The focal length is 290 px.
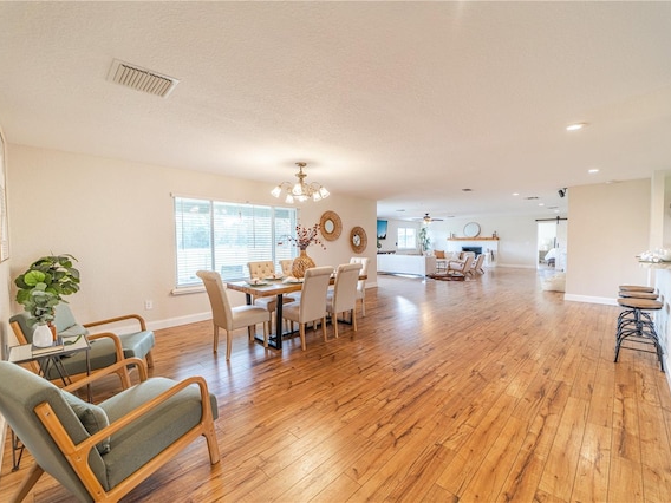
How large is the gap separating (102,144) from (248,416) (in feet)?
11.0

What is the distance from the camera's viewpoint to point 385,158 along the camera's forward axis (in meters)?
3.84

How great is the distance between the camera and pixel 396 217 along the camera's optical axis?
12.8 metres

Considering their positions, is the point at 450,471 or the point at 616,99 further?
the point at 616,99

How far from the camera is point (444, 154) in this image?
11.8 feet

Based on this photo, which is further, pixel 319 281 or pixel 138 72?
pixel 319 281

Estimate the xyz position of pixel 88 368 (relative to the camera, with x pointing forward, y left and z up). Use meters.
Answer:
(2.18, 1.78, -0.85)

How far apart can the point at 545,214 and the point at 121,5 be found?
13.6 m

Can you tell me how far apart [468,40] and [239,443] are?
2756 millimetres

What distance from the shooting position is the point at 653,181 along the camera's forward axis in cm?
435

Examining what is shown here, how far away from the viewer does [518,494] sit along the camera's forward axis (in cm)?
143

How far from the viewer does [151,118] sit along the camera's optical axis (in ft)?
8.73

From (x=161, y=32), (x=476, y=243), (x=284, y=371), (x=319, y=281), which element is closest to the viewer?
(x=161, y=32)

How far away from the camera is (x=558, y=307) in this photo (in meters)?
5.19

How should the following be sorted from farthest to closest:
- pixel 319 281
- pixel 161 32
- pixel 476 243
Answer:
pixel 476 243 > pixel 319 281 > pixel 161 32

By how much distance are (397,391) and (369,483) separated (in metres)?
0.98

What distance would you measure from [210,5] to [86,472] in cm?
205

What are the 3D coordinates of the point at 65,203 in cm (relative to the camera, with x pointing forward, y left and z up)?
(367, 325, 58)

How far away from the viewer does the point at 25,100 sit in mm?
2347

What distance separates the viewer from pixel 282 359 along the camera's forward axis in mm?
3198

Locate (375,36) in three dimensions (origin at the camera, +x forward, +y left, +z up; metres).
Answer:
(1.52, -0.21, 1.14)

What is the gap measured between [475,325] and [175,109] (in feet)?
14.7

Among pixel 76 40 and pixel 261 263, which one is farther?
pixel 261 263
